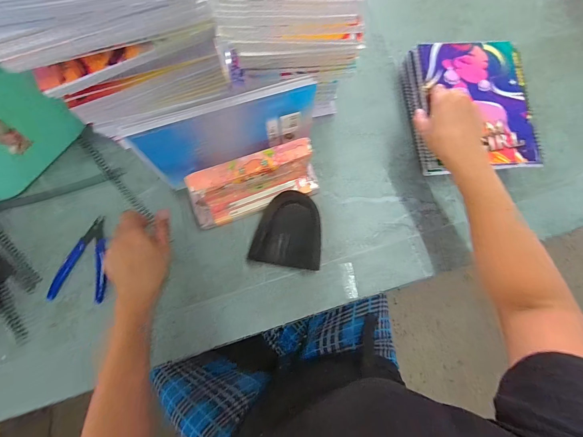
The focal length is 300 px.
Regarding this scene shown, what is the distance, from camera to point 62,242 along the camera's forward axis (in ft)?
1.530

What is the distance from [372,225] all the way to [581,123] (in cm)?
40.9

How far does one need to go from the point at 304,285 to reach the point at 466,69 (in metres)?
0.401

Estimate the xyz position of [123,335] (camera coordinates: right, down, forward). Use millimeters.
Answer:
(-200, 140, 358)

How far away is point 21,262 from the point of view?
44.1cm

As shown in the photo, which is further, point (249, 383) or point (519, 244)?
point (249, 383)

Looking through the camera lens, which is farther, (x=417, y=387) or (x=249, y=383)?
(x=417, y=387)

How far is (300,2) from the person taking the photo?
0.966 ft

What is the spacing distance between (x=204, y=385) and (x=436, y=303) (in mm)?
1086

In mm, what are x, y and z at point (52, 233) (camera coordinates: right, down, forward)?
(-367, 24, 461)

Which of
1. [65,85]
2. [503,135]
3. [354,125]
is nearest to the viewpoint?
[65,85]

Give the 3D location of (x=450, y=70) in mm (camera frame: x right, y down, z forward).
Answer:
(238, -222, 450)

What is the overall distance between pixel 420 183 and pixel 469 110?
0.139m

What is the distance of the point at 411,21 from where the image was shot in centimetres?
55.0

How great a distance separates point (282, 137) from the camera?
387 mm

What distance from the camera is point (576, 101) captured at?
0.521 m

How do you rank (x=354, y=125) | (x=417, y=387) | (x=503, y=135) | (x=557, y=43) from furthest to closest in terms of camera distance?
(x=417, y=387), (x=557, y=43), (x=354, y=125), (x=503, y=135)

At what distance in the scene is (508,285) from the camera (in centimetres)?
35.4

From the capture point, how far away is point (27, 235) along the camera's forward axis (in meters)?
0.445

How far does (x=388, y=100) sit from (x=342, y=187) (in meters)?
0.174

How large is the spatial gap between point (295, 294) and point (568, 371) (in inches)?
11.52

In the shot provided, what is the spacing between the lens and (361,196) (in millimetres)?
471
